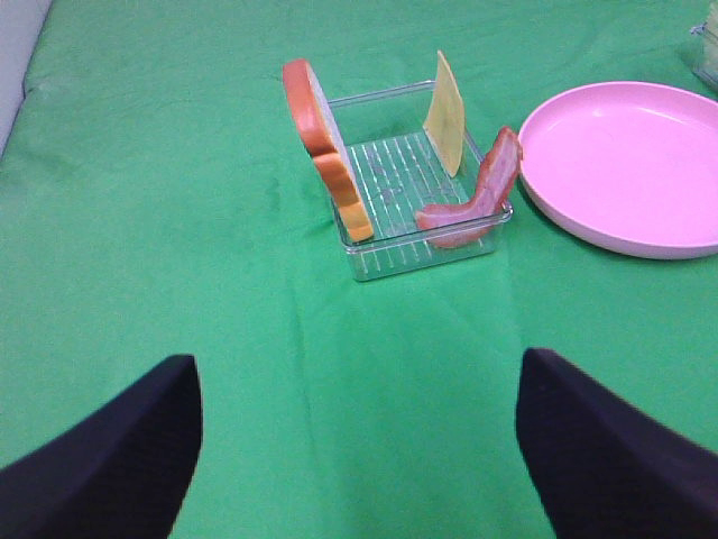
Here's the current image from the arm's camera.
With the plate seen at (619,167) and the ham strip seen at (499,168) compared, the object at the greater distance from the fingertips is the plate.
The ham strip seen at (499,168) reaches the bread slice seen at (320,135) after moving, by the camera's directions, 13.5 cm left, 1.9 cm up and 3.6 cm back.
